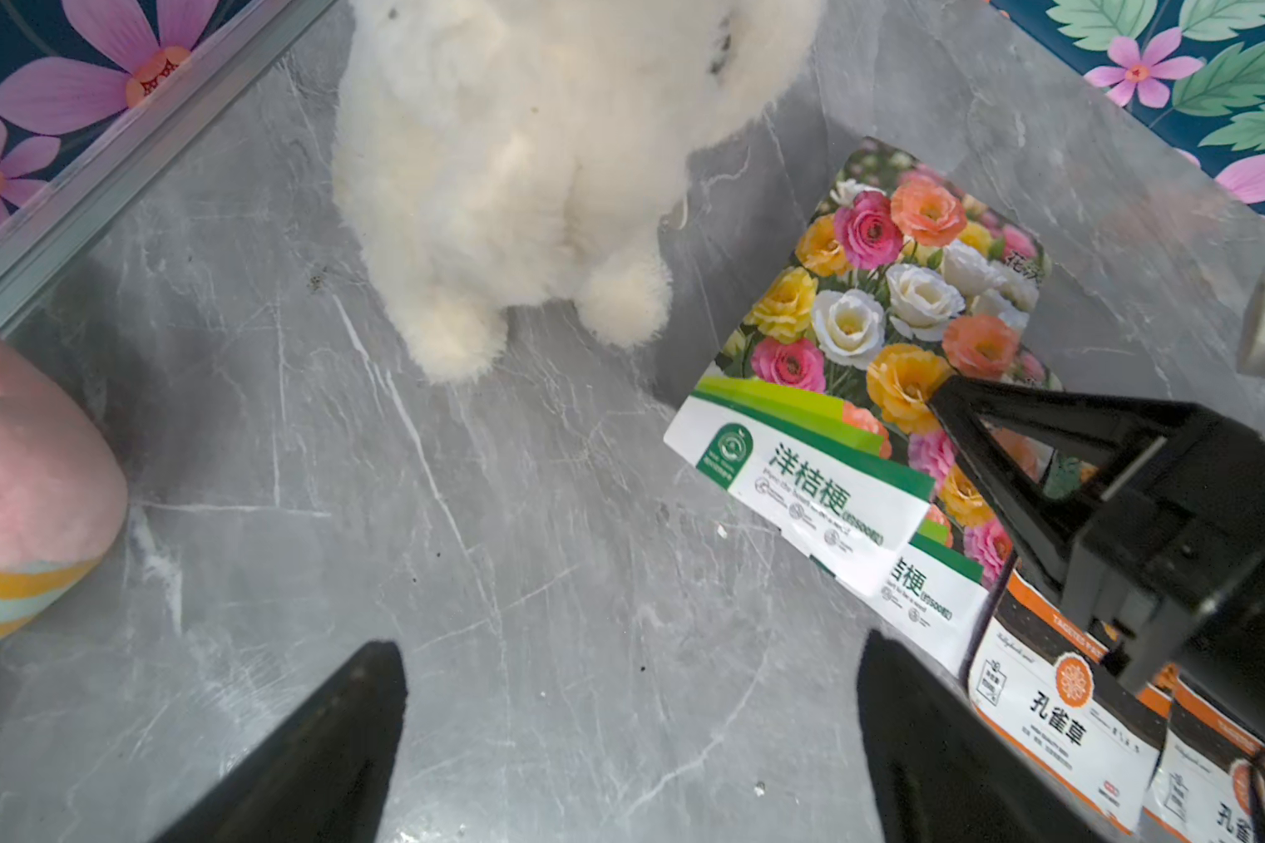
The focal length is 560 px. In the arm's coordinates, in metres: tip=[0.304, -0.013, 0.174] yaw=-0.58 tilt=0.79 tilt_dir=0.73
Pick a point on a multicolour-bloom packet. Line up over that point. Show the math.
Multicolour-bloom packet: pixel (864, 299)
Spot straight below the gripper: (552, 582)
Offset right in the picture ≈ 0.132 m
Offset up in the picture ≈ 0.115 m
Picture right, in the arm's axes = (cos(yaw), sin(yaw)) = (cos(-0.58), sin(-0.58)) = (0.836, -0.548)
Picture up, in the arm's axes = (-sin(yaw), cos(yaw)) = (0.548, 0.836)
Move = offset right × picture right + offset up × picture up = 0.132 × (0.836, -0.548) + 0.115 × (0.548, 0.836) = (0.173, 0.024) m
Goal = tip + move = (0.304, -0.013) + (0.173, 0.024) = (0.477, 0.011) m
Length of the move = √(0.173² + 0.024²) = 0.175 m
Lined up before moving (within 0.02 m)? 0.175 ≥ 0.02, so no
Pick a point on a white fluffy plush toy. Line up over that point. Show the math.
White fluffy plush toy: pixel (544, 109)
Spot straight below the gripper: (552, 582)
Offset right in the picture ≈ -0.022 m
Offset up in the picture ≈ 0.093 m
Picture right, in the arm's axes = (cos(yaw), sin(yaw)) = (cos(-0.58), sin(-0.58)) = (0.836, -0.548)
Picture up, in the arm's axes = (-sin(yaw), cos(yaw)) = (0.548, 0.836)
Move = offset right × picture right + offset up × picture up = -0.022 × (0.836, -0.548) + 0.093 × (0.548, 0.836) = (0.033, 0.090) m
Goal = tip + move = (0.304, -0.013) + (0.033, 0.090) = (0.337, 0.077) m
Length of the move = √(0.033² + 0.090²) = 0.096 m
Lined up before moving (within 0.02 m)? 0.096 ≥ 0.02, so no
